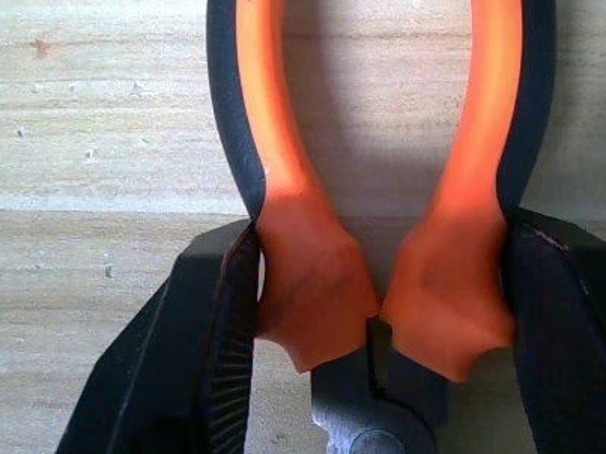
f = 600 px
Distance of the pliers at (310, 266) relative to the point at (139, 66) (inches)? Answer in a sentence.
The straight-line distance between the point at (139, 66) and the pliers at (310, 266) is 2.4in.

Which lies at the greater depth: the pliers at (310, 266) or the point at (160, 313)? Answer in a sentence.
Comparing the pliers at (310, 266) with the point at (160, 313), the object at greater depth is the pliers at (310, 266).

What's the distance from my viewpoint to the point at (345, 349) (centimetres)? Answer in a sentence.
The camera sees the point at (345, 349) at a depth of 9.0cm.

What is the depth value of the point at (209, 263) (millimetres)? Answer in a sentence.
The point at (209, 263) has a depth from the camera of 78mm.

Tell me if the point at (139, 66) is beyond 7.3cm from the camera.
Yes.

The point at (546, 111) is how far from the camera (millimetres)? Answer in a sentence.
Looking through the camera, the point at (546, 111) is about 89mm away.

